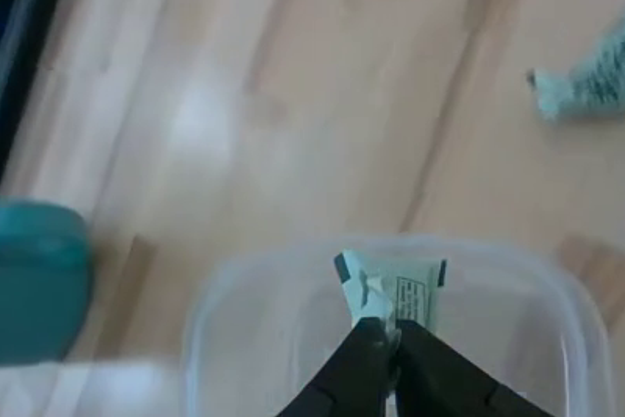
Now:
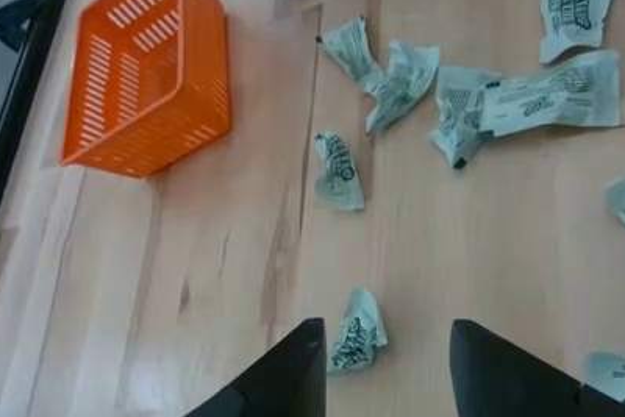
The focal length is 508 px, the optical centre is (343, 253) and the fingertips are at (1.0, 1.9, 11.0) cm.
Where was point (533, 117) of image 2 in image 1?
out of view
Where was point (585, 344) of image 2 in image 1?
out of view
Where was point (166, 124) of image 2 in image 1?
out of view
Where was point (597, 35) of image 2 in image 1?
out of view
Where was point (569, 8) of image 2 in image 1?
out of view
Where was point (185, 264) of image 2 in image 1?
out of view
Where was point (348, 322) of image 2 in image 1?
[608, 46]
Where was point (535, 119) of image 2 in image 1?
out of view
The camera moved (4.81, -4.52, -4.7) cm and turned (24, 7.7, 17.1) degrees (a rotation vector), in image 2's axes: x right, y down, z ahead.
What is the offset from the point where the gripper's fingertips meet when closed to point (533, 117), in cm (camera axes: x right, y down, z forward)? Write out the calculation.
In image 1: out of view, so can't triangulate
Depth by eye ≈ 22.3 cm
Right of the camera = (x − centre x) × depth ÷ focal length = (533 − 343) × 22.3 ÷ 508 = 8.3 cm
Down from the camera = (y − centre y) × depth ÷ focal length = (117 − 253) × 22.3 ÷ 508 = -6.0 cm
From the fingertips = (right, down, depth) − fingertips = (8.3, -6.0, 22.3) − (1.0, 1.9, 11.0) = (7.3, -7.9, 11.3) cm
Would closing now pinch that exact spot? no
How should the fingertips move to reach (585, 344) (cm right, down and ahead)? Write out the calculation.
In image 1: out of view, so can't triangulate
Depth by eye ≈ 19.2 cm
Right of the camera = (x − centre x) × depth ÷ focal length = (585 − 343) × 19.2 ÷ 508 = 9.1 cm
Down from the camera = (y − centre y) × depth ÷ focal length = (344 − 253) × 19.2 ÷ 508 = 3.4 cm
From the fingertips = (right, down, depth) − fingertips = (9.1, 3.4, 19.2) − (1.0, 1.9, 11.0) = (8.1, 1.5, 8.2) cm
Would closing now pinch that exact spot? no
